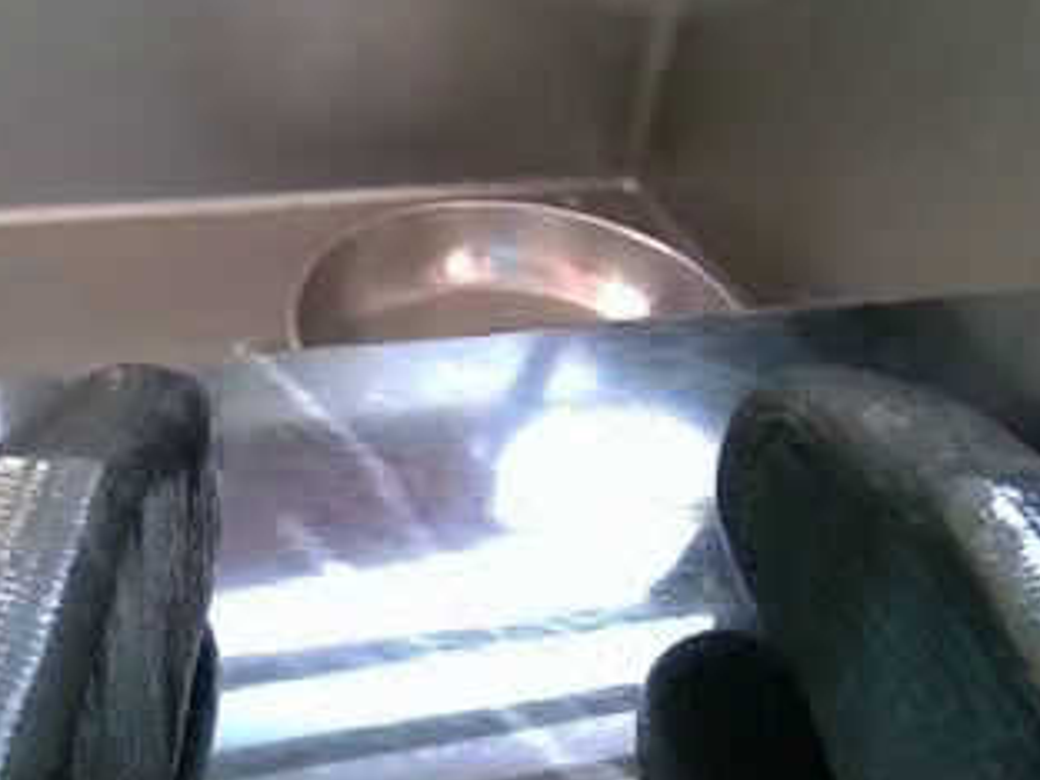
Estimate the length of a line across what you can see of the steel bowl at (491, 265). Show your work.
Physical size ≈ 15.4 cm
Edges: (304, 279), (679, 253)
Apparent size = sqrt((679 - 304)^2 + (279 - 253)^2) = 376 px
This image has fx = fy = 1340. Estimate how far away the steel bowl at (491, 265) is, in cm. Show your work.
Depth = focal length * physical size / apparent size = 1340 * 15.4 / 376 = 54.9 cm
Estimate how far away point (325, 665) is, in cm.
10.4
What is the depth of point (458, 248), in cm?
55.5
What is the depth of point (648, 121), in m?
0.62
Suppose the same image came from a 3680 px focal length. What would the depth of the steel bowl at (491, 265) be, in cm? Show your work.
Depth = focal length * physical size / apparent size = 3680 * 15.4 / 376 = 150.7 cm
